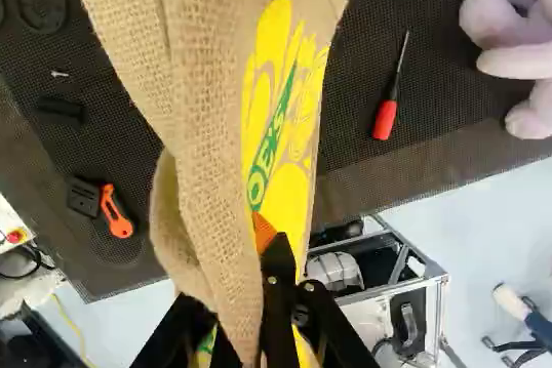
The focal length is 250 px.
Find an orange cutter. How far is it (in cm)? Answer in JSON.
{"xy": [115, 212], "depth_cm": 44.3}
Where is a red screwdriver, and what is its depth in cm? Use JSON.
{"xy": [388, 112], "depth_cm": 40.0}
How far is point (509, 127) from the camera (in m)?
0.43
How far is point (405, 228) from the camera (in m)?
1.27
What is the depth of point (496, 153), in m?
0.46
